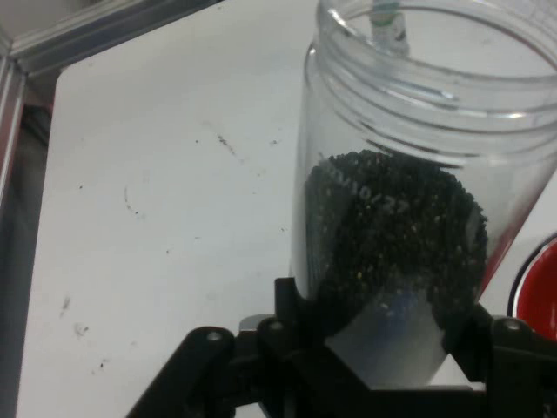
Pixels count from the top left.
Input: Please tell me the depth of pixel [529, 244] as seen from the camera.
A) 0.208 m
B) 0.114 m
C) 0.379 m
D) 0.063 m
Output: C
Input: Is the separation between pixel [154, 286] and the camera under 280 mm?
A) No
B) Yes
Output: A
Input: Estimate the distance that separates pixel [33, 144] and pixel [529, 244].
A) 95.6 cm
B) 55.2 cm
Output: A
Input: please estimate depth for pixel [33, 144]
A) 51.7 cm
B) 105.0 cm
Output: B
